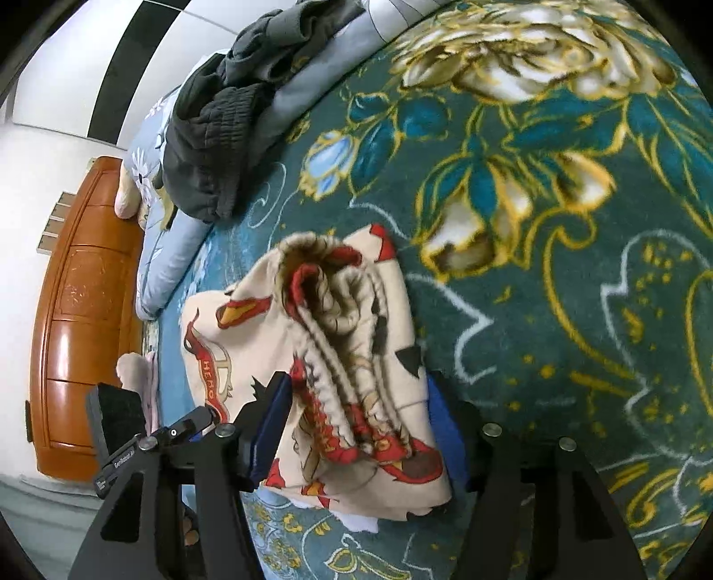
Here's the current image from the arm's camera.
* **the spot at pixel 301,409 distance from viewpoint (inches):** 4.9
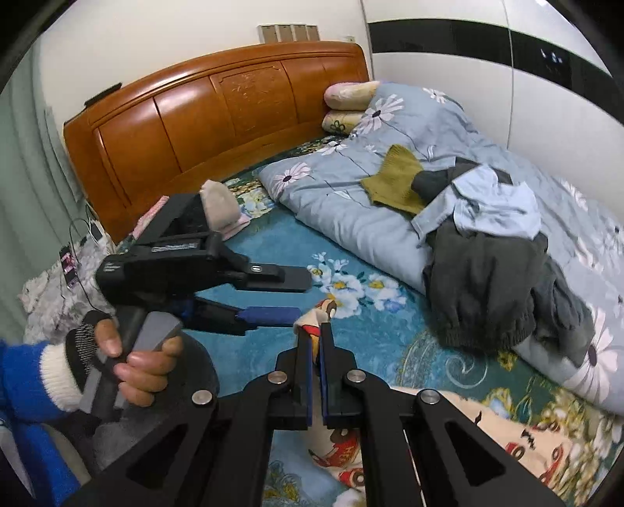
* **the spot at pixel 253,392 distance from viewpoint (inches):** 2.8
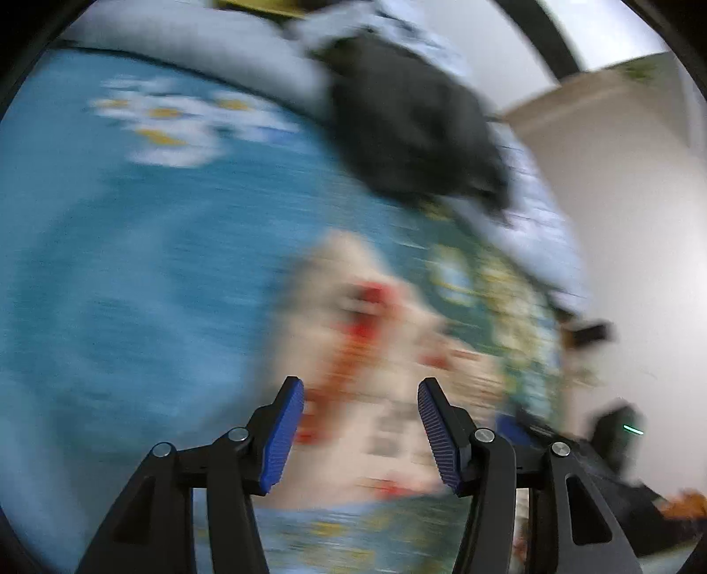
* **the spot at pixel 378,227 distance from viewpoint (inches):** 10.8
